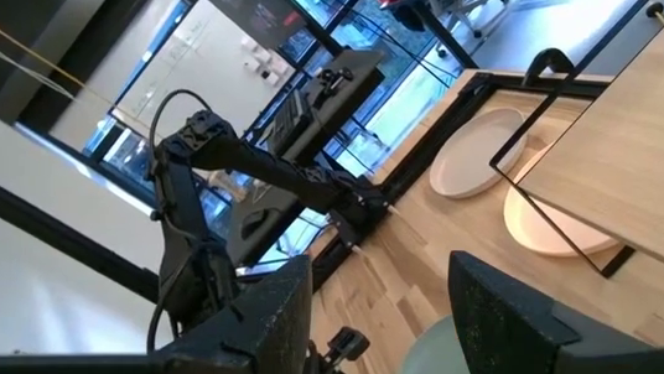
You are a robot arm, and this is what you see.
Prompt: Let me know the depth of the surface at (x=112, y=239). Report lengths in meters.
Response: 3.35

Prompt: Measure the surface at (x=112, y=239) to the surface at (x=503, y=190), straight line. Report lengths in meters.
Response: 3.48

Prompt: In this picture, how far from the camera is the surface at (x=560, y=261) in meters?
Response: 0.44

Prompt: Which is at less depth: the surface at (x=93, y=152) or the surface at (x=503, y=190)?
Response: surface at (x=503, y=190)

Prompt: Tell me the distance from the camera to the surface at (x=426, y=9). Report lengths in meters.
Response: 2.56

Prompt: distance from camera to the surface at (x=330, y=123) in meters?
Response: 1.09

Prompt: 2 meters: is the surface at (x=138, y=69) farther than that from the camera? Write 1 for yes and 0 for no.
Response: 1

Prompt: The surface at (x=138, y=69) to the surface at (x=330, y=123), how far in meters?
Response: 2.73

